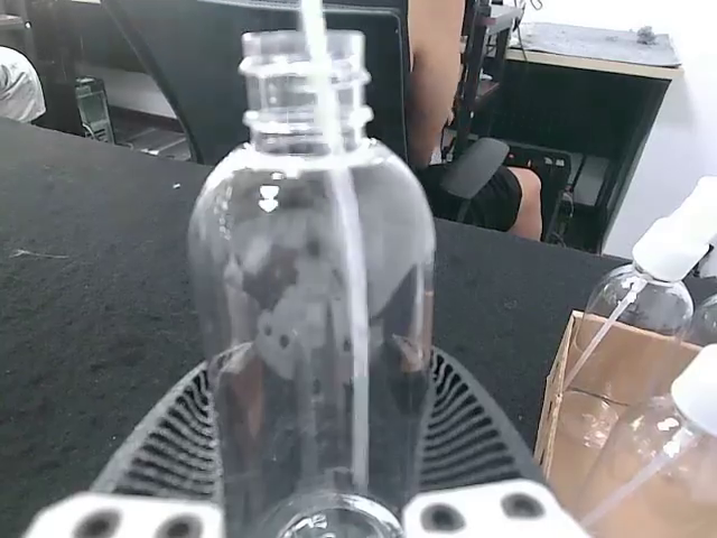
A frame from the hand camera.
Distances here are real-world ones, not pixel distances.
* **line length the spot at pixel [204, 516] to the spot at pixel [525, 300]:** 0.390 m.
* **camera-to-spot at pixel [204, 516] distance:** 0.096 m.
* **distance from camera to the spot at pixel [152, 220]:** 0.529 m.
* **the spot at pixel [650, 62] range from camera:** 1.554 m.
